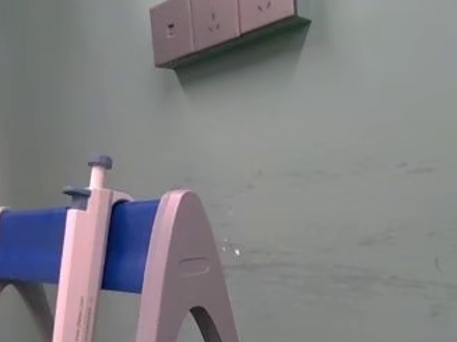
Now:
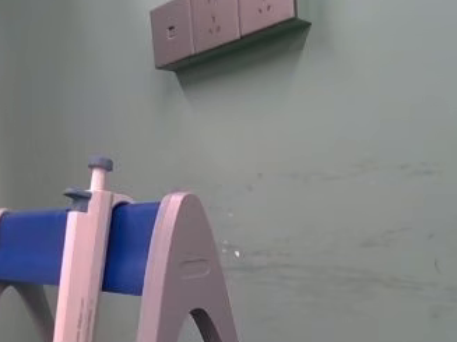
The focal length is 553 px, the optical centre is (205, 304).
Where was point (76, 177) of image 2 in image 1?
[76, 177]
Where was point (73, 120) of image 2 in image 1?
[72, 119]
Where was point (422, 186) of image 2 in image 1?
[422, 184]
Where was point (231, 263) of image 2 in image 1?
[231, 261]
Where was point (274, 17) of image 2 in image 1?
[274, 15]
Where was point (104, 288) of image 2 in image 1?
[103, 286]
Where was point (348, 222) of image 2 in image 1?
[348, 220]
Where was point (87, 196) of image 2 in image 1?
[86, 193]
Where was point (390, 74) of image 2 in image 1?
[390, 72]
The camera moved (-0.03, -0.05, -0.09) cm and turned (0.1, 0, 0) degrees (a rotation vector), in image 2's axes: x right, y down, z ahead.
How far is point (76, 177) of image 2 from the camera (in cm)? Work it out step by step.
In image 1: (76, 177)
Lens distortion: small
With the camera's turn undone = (76, 177) rotated by (-0.1, 0, 0) degrees = (76, 178)
Parallax in y = 178 - 177 = 1 px, too small to triangulate
Depth ≈ 109.4 cm
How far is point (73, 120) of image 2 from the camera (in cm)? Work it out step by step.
In image 1: (72, 119)
Lens distortion: small
With the camera's turn undone = (72, 119) rotated by (-0.1, 0, 0) degrees = (72, 120)
Parallax in x = 72 - 73 = -1 px, too small to triangulate
Depth ≈ 107.0 cm
